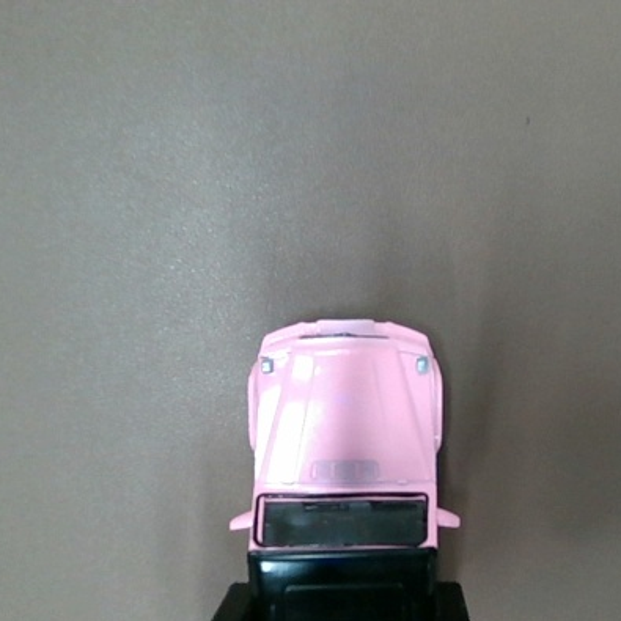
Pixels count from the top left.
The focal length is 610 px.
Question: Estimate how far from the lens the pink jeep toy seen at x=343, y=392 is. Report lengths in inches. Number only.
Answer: 5.9

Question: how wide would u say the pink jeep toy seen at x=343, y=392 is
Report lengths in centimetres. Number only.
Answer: 4.8

